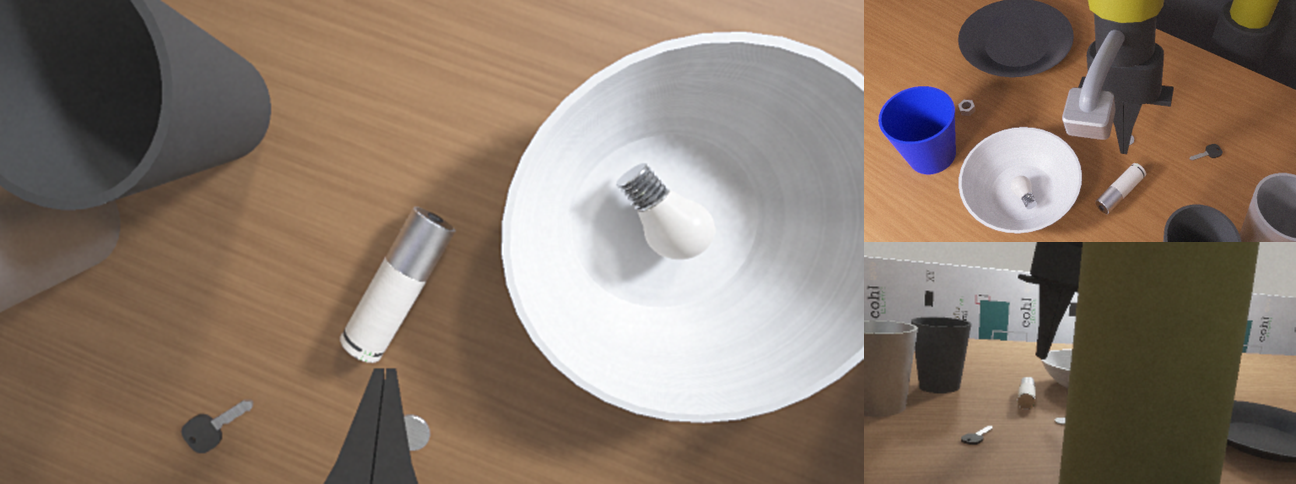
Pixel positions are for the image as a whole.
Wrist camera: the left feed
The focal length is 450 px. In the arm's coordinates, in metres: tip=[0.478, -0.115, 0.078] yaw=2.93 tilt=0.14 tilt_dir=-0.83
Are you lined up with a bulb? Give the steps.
Bulb: pixel (667, 215)
Where the gripper would land: (408, 318)
Offset right in the image ≈ 0.102 m
Offset up in the image ≈ 0.056 m
Image right, in the arm's axes = (cos(yaw), sin(yaw)) = (cos(2.93), sin(2.93)) = (-0.978, 0.210)
Image up, in the arm's axes = (-sin(yaw), cos(yaw)) = (-0.210, -0.978)
Move = offset right · image right + offset up · image up = 0.102 · (-0.978, 0.210) + 0.056 · (-0.210, -0.978) = (-0.112, -0.033) m
New position = tip + move = (0.478, -0.115) + (-0.112, -0.033) = (0.366, -0.148) m
Distance to move = √((-0.112)² + (-0.033)²) = 0.117 m
Lined up (within 0.02 m)? 0.117 ≥ 0.02, so no
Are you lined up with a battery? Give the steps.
Battery: pixel (396, 285)
Where the gripper would land: (408, 318)
Offset right in the image ≈ -0.003 m
Offset up in the image ≈ 0.023 m
Image right, in the arm's axes = (cos(yaw), sin(yaw)) = (cos(2.93), sin(2.93)) = (-0.978, 0.210)
Image up, in the arm's axes = (-sin(yaw), cos(yaw)) = (-0.210, -0.978)
Move = offset right · image right + offset up · image up = -0.003 · (-0.978, 0.210) + 0.023 · (-0.210, -0.978) = (-0.002, -0.023) m
New position = tip + move = (0.478, -0.115) + (-0.002, -0.023) = (0.476, -0.138) m
Distance to move = √((-0.002)² + (-0.023)²) = 0.023 m
Lined up (within 0.02 m)? 0.023 ≥ 0.02, so no
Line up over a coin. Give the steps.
Coin: pixel (417, 431)
Where the gripper would land: (408, 318)
Offset right in the image ≈ 0.004 m
Offset up in the image ≈ -0.057 m
Image right, in the arm's axes = (cos(yaw), sin(yaw)) = (cos(2.93), sin(2.93)) = (-0.978, 0.210)
Image up, in the arm's axes = (-sin(yaw), cos(yaw)) = (-0.210, -0.978)
Move = offset right · image right + offset up · image up = 0.004 · (-0.978, 0.210) + (-0.057) · (-0.210, -0.978) = (0.008, 0.057) m
New position = tip + move = (0.478, -0.115) + (0.008, 0.057) = (0.486, -0.058) m
Distance to move = √(0.008² + 0.057²) = 0.058 m
Lined up before the move (within 0.02 m)? 0.058 ≥ 0.02, so no
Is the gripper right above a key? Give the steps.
Key: pixel (209, 427)
Where the gripper would land: (408, 318)
Offset right in the image ≈ -0.104 m
Offset up in the image ≈ -0.064 m
Image right, in the arm's axes = (cos(yaw), sin(yaw)) = (cos(2.93), sin(2.93)) = (-0.978, 0.210)
Image up, in the arm's axes = (-sin(yaw), cos(yaw)) = (-0.210, -0.978)
Move = offset right · image right + offset up · image up = -0.104 · (-0.978, 0.210) + (-0.064) · (-0.210, -0.978) = (0.115, 0.041) m
New position = tip + move = (0.478, -0.115) + (0.115, 0.041) = (0.593, -0.074) m
Distance to move = √(0.115² + 0.041²) = 0.122 m
Lined up (within 0.02 m)? 0.122 ≥ 0.02, so no
